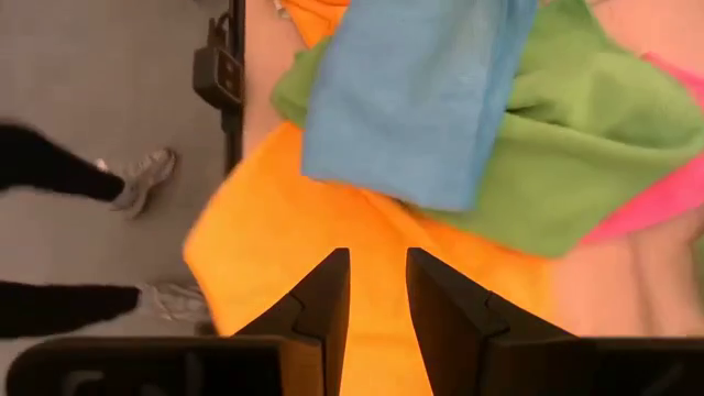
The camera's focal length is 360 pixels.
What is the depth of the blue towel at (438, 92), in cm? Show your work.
Real size ≈ 14.9 cm
Edges: (322, 62), (504, 110)
Size in pixels = √((504 − 322)² + (110 − 62)²) = 188 px
Depth = focal length × real size ÷ size in pixels = 360 × 14.9 ÷ 188 = 28.5 cm
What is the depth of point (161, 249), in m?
1.30
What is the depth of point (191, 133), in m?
1.37
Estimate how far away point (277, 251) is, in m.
0.33
